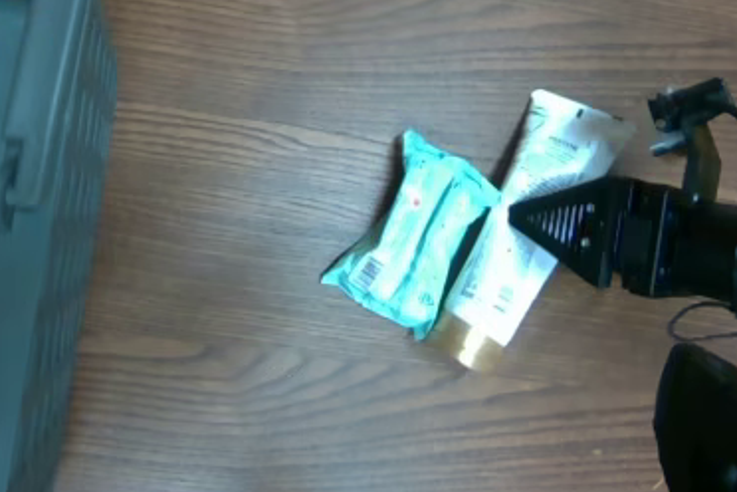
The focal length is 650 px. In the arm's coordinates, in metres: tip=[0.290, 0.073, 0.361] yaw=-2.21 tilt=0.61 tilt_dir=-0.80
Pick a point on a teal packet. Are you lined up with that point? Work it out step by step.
Teal packet: at (393, 268)
Spot straight below the gripper: (247, 273)
Offset right in the image: about 0.099 m
Offset up in the image: about 0.005 m
Image right, in the arm's axes = (cos(yaw), sin(yaw)) = (cos(-2.21), sin(-2.21)) = (-0.597, -0.803)
Image up, in the arm's axes = (-sin(yaw), cos(yaw)) = (0.803, -0.597)
Move = offset right * image right + offset up * image up = 0.099 * (-0.597, -0.803) + 0.005 * (0.803, -0.597) = (-0.055, -0.082) m
New position = tip + move = (0.290, 0.073) + (-0.055, -0.082) = (0.235, -0.009) m
Distance to move = sqrt((-0.055)^2 + (-0.082)^2) = 0.099 m
Lined up (within 0.02 m)? 0.099 >= 0.02, so no
